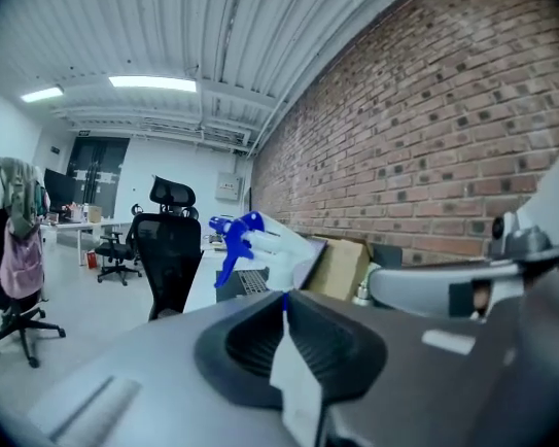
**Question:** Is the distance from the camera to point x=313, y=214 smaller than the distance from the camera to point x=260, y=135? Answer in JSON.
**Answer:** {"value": true}

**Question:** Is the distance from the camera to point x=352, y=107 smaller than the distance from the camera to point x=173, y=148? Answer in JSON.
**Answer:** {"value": true}

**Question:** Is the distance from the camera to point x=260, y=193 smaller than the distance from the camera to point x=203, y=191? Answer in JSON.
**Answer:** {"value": true}

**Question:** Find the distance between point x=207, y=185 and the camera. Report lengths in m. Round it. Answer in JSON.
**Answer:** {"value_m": 2.7}

